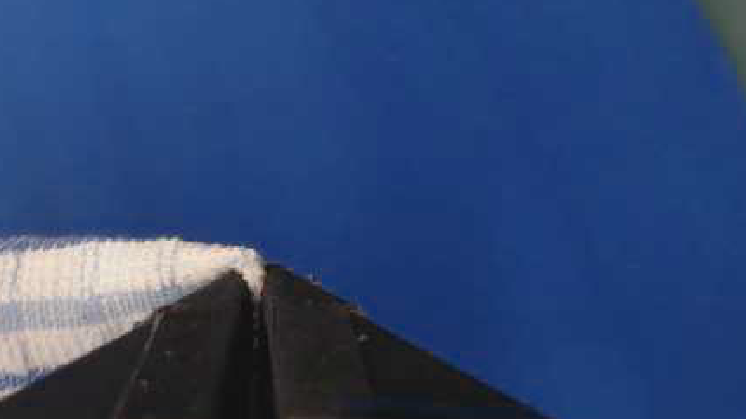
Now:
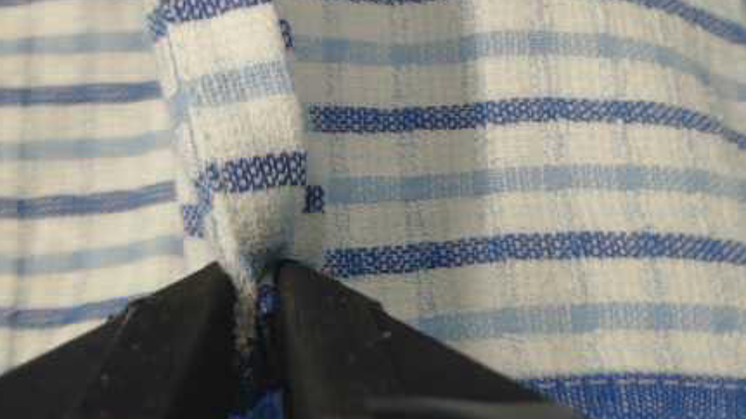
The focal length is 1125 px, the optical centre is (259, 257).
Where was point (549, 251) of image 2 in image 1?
out of view
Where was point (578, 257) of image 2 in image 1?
out of view
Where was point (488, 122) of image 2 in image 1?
out of view
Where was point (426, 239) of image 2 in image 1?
out of view
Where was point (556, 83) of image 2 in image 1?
out of view
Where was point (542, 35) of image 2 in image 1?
out of view
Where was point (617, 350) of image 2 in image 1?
out of view
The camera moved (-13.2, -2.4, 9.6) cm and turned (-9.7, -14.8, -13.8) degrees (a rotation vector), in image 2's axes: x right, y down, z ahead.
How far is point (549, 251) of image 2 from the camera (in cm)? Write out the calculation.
Same point in image 1: out of view, so can't triangulate
Depth ≈ 21.0 cm
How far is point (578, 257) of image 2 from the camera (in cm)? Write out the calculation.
Same point in image 1: out of view, so can't triangulate
Depth ≈ 21.0 cm
